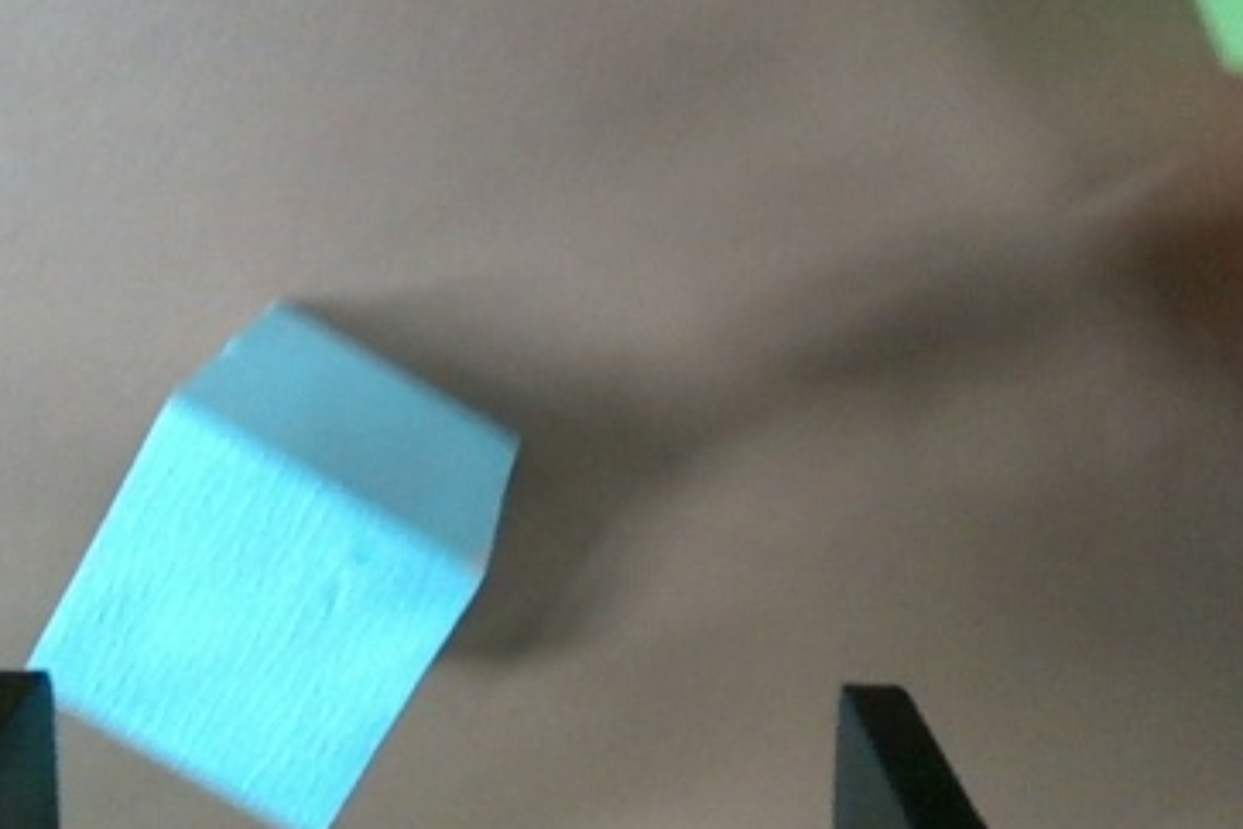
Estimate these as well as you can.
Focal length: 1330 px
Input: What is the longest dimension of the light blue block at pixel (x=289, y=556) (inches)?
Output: 3.2 inches
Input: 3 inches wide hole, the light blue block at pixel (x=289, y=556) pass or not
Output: yes
